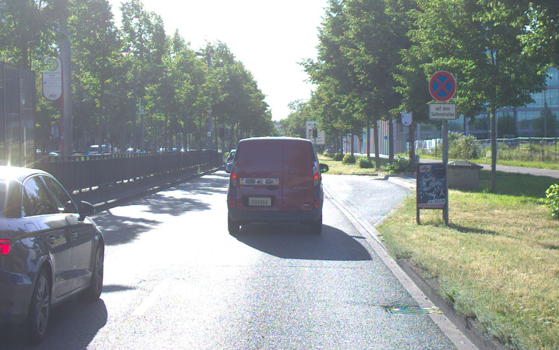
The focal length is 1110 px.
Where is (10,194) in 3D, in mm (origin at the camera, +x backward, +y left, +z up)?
(-8560, 2078, -150)

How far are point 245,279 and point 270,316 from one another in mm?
2913

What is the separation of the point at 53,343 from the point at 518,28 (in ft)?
82.7

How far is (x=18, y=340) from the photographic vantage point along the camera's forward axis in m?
7.92

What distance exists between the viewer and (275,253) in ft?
54.1

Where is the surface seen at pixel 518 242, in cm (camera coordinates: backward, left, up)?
(-1680, -362, -101)

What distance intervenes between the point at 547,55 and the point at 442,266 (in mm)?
15944

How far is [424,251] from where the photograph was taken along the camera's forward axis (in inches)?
581

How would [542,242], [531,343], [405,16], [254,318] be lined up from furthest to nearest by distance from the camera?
1. [405,16]
2. [542,242]
3. [254,318]
4. [531,343]

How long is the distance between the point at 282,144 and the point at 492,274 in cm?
789

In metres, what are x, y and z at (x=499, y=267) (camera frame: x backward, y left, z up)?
(-12.62, -2.51, -1.05)

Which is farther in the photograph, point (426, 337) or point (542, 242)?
point (542, 242)

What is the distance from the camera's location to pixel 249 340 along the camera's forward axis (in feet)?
30.3

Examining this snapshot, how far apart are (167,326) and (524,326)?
3215 mm

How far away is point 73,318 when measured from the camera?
33.7 feet

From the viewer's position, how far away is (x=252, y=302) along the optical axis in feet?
37.5

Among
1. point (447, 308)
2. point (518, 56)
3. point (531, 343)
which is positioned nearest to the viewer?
point (531, 343)

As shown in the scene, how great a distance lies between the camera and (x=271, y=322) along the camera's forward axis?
10247 mm

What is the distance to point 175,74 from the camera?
52408mm

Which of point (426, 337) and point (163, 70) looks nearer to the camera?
point (426, 337)

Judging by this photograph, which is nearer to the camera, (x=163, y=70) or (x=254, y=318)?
(x=254, y=318)

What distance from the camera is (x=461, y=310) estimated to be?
33.7 ft

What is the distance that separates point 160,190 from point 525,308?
2764 cm
